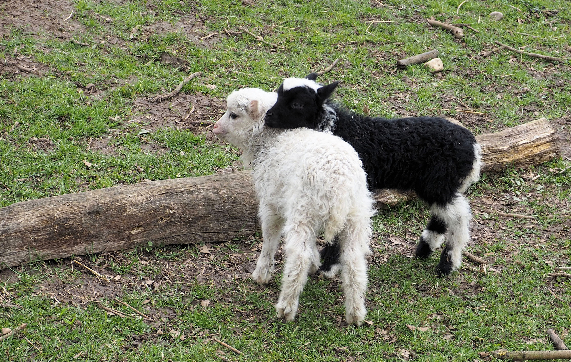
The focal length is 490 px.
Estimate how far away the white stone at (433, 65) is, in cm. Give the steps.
Edges: (424, 67), (441, 59)
Physical size ≈ 34.2 cm
Apparent size = √((441 - 424)² + (67 - 59)²) = 19 px
Depth = focal length × physical size / apparent size = 490 × 34.2 / 19 = 882.0 cm
